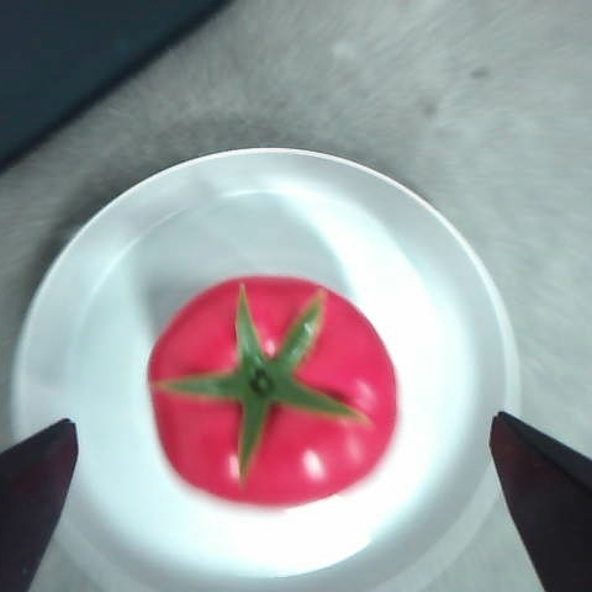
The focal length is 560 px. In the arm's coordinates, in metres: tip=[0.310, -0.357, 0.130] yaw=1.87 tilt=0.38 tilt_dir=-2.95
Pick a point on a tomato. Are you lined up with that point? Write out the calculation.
Tomato: at (273, 375)
Where the gripper would land: (285, 401)
Offset right in the picture ≈ -0.004 m
Offset up in the picture ≈ 0.008 m
Picture right, in the arm's axes = (cos(yaw), sin(yaw)) = (cos(1.87), sin(1.87)) = (-0.295, 0.956)
Picture up, in the arm's axes = (-sin(yaw), cos(yaw)) = (-0.956, -0.295)
Move = offset right · picture right + offset up · picture up = -0.004 · (-0.295, 0.956) + 0.008 · (-0.956, -0.295) = (-0.006, -0.006) m
Target = tip + move = (0.310, -0.357) + (-0.006, -0.006) = (0.304, -0.363) m
Length of the move = √((-0.006)² + (-0.006)²) = 0.008 m
Lined up (within 0.02 m)? 0.008 < 0.02, so yes
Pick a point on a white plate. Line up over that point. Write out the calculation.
White plate: at (322, 218)
Where the gripper would land: (285, 401)
Offset right in the picture ≈ 0.017 m
Offset up in the picture ≈ 0.062 m
Picture right, in the arm's axes = (cos(yaw), sin(yaw)) = (cos(1.87), sin(1.87)) = (-0.295, 0.956)
Picture up, in the arm's axes = (-sin(yaw), cos(yaw)) = (-0.956, -0.295)
Move = offset right · picture right + offset up · picture up = 0.017 · (-0.295, 0.956) + 0.062 · (-0.956, -0.295) = (-0.064, -0.002) m
Target = tip + move = (0.310, -0.357) + (-0.064, -0.002) = (0.246, -0.359) m
Length of the move = √((-0.064)² + (-0.002)²) = 0.064 m
Lined up before the move (within 0.02 m)? 0.064 ≥ 0.02, so no
